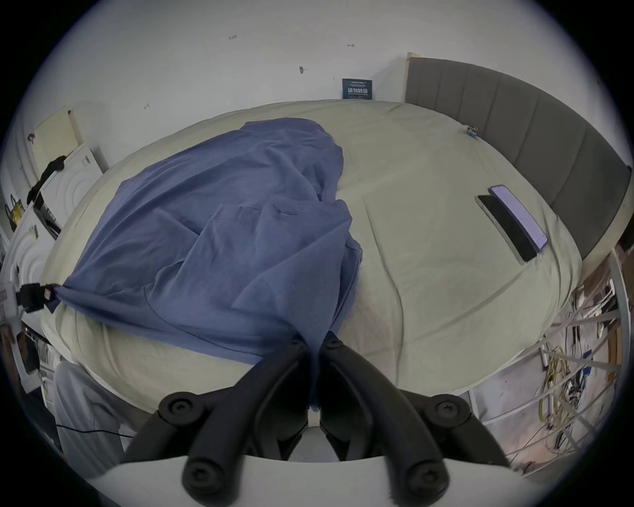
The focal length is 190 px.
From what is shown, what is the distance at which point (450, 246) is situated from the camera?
188 mm

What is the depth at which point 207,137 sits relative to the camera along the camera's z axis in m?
0.454

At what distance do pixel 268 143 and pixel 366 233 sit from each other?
0.269 meters

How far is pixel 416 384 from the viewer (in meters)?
0.113

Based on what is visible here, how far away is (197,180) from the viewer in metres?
0.268

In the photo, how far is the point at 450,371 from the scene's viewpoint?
11.4cm

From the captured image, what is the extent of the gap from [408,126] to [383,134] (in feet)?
0.412

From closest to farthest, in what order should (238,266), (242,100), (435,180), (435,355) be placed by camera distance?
(435,355) < (238,266) < (435,180) < (242,100)

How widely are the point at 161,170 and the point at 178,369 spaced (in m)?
0.444

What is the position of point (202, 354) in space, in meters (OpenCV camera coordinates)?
(-0.104, 0.092, 0.134)

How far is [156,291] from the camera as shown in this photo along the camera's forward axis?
15.9cm

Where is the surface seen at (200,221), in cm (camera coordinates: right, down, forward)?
(-15.5, -4.3, 21.8)

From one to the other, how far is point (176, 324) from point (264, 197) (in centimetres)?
18.2

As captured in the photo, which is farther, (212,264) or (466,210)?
(466,210)

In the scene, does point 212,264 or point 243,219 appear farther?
point 243,219

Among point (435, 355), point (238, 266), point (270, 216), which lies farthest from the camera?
point (270, 216)

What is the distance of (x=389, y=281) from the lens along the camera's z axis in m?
0.168

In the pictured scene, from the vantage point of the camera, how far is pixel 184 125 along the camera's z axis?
77.3 cm

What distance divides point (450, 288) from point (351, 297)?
106 mm

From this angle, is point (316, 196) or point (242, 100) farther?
point (242, 100)

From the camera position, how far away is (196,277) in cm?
16.7

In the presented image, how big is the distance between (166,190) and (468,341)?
0.473 m

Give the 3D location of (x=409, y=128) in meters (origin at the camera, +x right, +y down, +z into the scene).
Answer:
(0.250, -0.340, 0.394)
